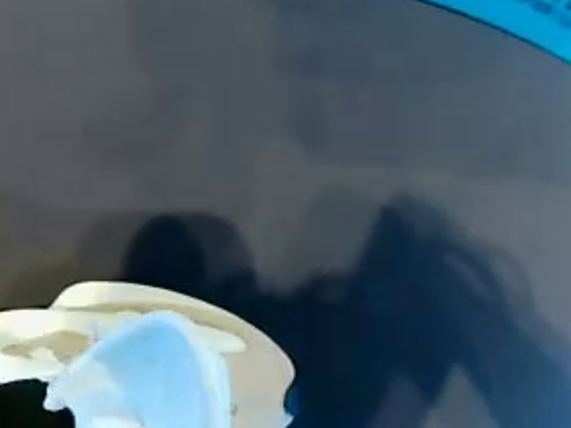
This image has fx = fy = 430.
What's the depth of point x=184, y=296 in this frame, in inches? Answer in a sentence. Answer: The range from the camera to point x=184, y=296 is 8.0 inches.
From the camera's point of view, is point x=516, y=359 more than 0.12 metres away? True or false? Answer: true
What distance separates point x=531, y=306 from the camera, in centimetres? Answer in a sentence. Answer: The camera is separated from point x=531, y=306 by 31.1 centimetres.
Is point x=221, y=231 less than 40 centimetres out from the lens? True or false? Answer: true
